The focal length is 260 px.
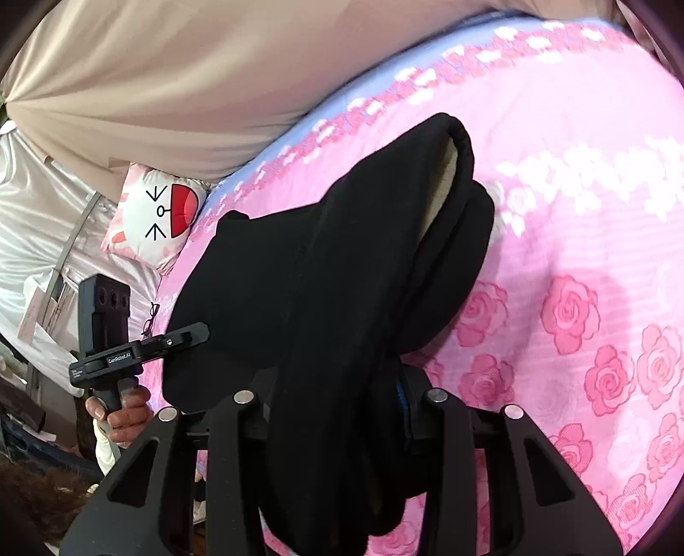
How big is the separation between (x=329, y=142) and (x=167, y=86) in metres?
0.380

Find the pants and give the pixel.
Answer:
[342, 257]

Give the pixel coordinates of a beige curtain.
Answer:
[171,86]

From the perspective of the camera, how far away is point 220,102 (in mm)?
408

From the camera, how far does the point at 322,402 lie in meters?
0.073

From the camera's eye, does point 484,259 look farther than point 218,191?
No

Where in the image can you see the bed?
(577, 214)

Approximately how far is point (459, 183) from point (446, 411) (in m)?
0.094

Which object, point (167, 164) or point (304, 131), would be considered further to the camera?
point (167, 164)

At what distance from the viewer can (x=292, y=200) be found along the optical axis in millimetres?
351

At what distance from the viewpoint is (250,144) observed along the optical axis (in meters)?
0.591

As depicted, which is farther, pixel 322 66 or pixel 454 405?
pixel 322 66

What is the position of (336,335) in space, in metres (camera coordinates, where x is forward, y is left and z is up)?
(0.083, 0.002, -0.019)

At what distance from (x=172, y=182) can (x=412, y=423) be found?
3.226 feet

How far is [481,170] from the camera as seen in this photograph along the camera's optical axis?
0.543 ft

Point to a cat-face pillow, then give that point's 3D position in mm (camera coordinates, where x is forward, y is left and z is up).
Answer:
[163, 214], at (731, 611, 212)

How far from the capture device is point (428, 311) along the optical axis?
121 mm

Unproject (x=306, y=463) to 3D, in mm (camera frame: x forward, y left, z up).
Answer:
(64, 11, -56)

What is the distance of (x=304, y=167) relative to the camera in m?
0.385

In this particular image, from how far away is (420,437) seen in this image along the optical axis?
0.065 m

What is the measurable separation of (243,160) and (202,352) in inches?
25.18
